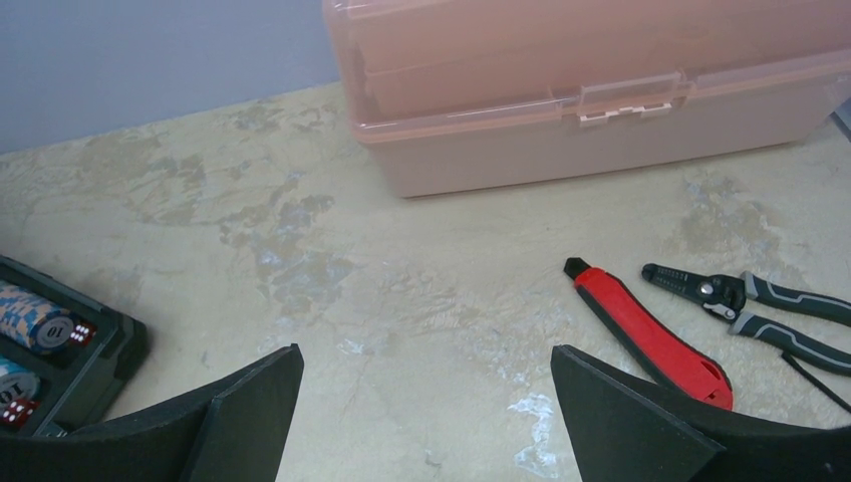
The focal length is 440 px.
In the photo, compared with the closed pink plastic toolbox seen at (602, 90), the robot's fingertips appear lower.
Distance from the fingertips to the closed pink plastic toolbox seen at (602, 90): 26 centimeters.
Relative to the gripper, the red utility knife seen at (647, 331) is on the right.
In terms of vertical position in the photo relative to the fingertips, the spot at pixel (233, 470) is further down.
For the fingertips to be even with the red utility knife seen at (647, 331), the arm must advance 12 centimeters.
